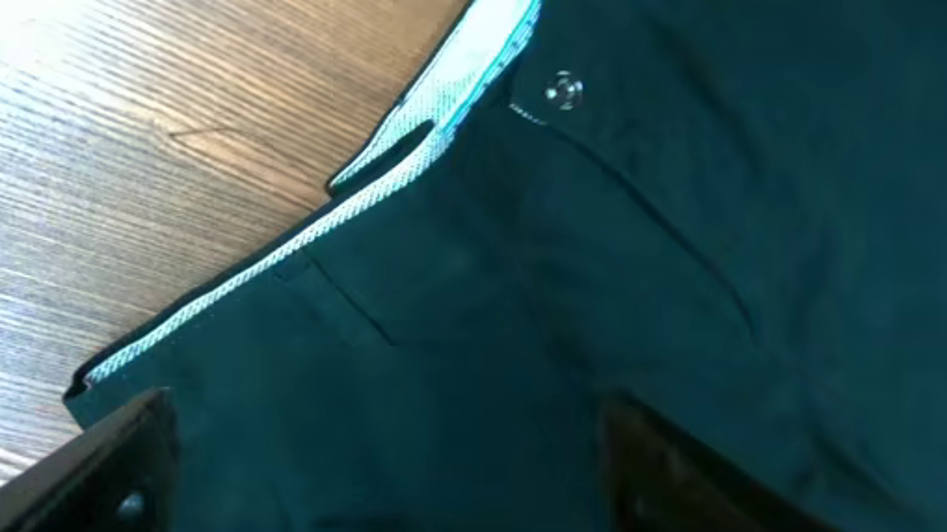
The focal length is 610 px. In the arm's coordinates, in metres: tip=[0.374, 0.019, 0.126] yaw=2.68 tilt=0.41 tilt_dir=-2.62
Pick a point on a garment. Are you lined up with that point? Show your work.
Garment: at (680, 226)
Spot straight below the gripper: (307, 257)
Error right in the image ≈ 0.165 m
Error up in the image ≈ 0.006 m
Image right, in the arm's axes = (cos(yaw), sin(yaw)) = (cos(2.68), sin(2.68)) = (-0.895, 0.445)
Image up, in the arm's axes = (-sin(yaw), cos(yaw)) = (-0.445, -0.895)
Move = error right × image right + error up × image up = 0.165 × (-0.895, 0.445) + 0.006 × (-0.445, -0.895) = (-0.150, 0.068) m
Target = tip + move = (0.374, 0.019) + (-0.150, 0.068) = (0.224, 0.087) m
Length of the move = √((-0.150)² + 0.068²) = 0.165 m
Lined up (within 0.02 m)? 0.165 ≥ 0.02, so no
